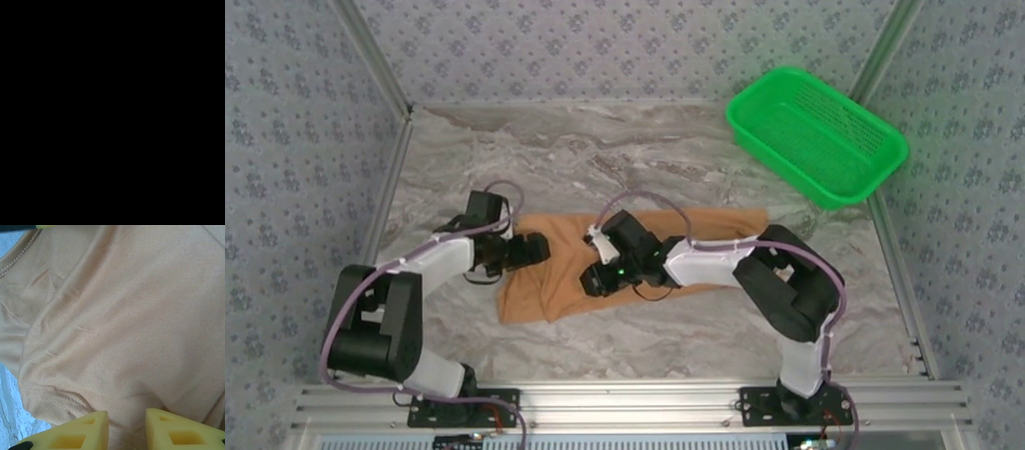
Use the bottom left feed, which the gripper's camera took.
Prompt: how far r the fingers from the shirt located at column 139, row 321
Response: 1.9 in in a straight line.

